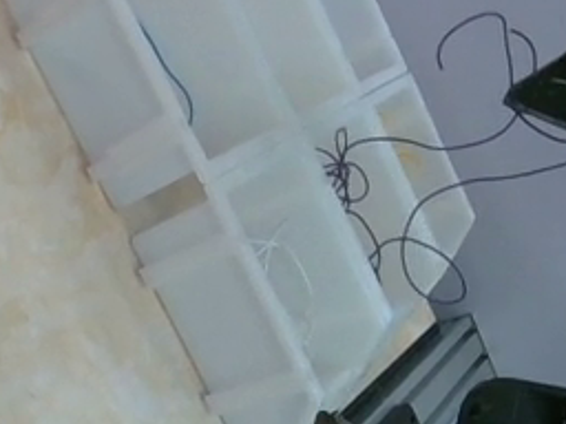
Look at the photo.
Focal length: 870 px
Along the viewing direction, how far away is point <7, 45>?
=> ~505 millimetres.
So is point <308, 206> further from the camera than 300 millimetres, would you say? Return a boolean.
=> True
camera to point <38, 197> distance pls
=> ~480 millimetres.
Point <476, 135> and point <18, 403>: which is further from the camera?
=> Point <476, 135>.
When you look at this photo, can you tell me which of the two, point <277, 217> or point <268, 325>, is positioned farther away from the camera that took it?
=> Point <277, 217>.
